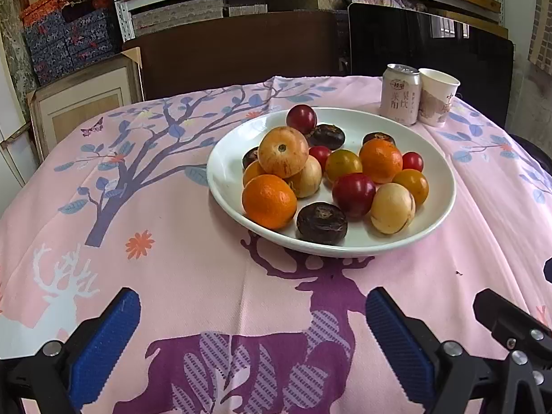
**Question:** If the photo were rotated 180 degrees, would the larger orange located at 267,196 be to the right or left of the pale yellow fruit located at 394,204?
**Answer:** right

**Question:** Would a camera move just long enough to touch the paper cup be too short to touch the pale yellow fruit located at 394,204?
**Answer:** no

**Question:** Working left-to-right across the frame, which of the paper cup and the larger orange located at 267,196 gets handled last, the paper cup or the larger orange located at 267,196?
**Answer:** the paper cup

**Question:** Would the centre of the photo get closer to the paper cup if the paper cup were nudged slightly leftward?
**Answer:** yes

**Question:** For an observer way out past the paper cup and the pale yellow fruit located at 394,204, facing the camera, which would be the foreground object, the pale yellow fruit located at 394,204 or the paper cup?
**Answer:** the paper cup

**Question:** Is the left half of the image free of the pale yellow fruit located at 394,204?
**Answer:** yes

